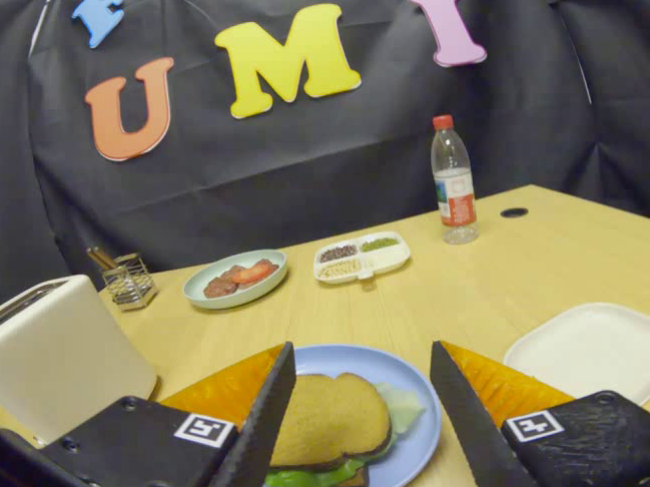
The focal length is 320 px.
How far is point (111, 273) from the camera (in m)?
0.447
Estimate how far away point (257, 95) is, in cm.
75.9
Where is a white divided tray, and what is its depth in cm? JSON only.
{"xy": [362, 255], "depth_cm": 53.7}
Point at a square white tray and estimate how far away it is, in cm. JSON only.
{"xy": [602, 350], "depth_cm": 18.6}
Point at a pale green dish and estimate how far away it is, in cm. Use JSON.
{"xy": [235, 279], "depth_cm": 52.4}
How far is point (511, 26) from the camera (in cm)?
80.3
